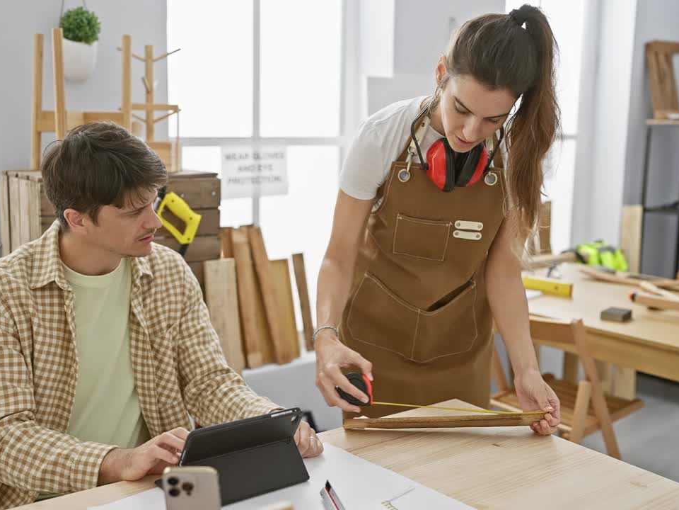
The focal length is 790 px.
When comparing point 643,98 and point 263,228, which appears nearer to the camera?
point 263,228

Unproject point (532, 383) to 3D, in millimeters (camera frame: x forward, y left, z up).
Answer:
(1630, -398, -264)

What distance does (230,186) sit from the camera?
320cm

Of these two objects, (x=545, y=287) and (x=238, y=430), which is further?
(x=545, y=287)

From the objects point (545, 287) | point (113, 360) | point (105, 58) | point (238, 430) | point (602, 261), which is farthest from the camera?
point (602, 261)

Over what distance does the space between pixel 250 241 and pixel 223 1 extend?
1.01m

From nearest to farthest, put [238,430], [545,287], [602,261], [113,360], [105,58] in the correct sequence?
1. [238,430]
2. [113,360]
3. [105,58]
4. [545,287]
5. [602,261]

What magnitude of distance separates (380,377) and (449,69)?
0.77 m

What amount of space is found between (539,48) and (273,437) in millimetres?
886

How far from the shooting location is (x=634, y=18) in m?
4.40

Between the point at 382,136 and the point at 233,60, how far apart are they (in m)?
1.71

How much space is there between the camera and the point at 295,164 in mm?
3538

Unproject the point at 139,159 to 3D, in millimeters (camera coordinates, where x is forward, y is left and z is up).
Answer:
(1505, 383, 184)

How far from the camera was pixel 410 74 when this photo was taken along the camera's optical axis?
3.60m

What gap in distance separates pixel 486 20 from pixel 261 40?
6.60 ft

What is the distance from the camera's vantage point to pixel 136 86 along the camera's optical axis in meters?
2.91

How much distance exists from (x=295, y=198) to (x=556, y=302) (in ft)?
4.01

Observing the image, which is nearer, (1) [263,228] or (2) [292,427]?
(2) [292,427]

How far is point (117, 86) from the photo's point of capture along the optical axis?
9.31ft

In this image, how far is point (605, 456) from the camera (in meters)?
1.45

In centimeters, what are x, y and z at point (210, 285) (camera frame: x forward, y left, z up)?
(265, 44, -10)

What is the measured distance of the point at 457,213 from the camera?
5.85 feet

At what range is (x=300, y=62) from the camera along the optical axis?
11.5 ft
